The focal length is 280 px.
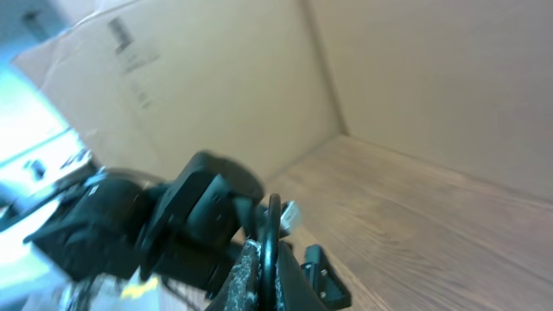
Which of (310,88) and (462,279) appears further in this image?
(310,88)

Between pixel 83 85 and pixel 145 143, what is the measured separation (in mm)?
219

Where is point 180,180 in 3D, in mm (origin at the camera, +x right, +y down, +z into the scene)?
(-78, 22, 233)

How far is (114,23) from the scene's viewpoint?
73.6 centimetres

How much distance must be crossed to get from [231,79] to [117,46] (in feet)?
1.073

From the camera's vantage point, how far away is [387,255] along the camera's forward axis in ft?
1.946

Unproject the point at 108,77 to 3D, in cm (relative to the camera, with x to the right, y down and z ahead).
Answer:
(-45.0, -20.9, 75.7)

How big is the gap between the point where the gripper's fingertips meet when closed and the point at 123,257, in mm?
177

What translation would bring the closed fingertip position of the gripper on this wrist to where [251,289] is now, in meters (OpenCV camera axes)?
(-0.005, -0.004, -0.031)

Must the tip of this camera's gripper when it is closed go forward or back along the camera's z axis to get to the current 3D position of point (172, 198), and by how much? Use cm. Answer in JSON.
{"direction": "forward", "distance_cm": 12.5}

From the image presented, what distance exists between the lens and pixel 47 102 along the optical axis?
0.714 meters

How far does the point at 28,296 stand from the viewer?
9.18 inches

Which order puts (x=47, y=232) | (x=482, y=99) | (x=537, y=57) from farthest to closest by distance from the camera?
(x=482, y=99), (x=537, y=57), (x=47, y=232)

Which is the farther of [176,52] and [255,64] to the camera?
[255,64]

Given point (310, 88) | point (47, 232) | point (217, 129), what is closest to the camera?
point (47, 232)

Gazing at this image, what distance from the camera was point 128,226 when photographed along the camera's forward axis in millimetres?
220

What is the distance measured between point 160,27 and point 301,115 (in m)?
0.543

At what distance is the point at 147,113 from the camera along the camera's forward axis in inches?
32.40

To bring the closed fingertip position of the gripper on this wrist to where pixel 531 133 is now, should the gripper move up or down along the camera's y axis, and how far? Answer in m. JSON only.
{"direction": "up", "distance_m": 0.073}

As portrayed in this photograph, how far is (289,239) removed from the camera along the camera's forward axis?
0.749 meters

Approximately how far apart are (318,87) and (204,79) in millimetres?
417

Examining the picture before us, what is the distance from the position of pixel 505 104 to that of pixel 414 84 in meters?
0.205

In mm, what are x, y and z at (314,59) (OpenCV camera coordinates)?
(146, -338, 998)

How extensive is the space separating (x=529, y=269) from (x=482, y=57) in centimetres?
38.1

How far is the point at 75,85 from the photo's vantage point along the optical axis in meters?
0.730

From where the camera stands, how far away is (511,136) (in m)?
0.546

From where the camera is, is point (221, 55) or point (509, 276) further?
point (221, 55)
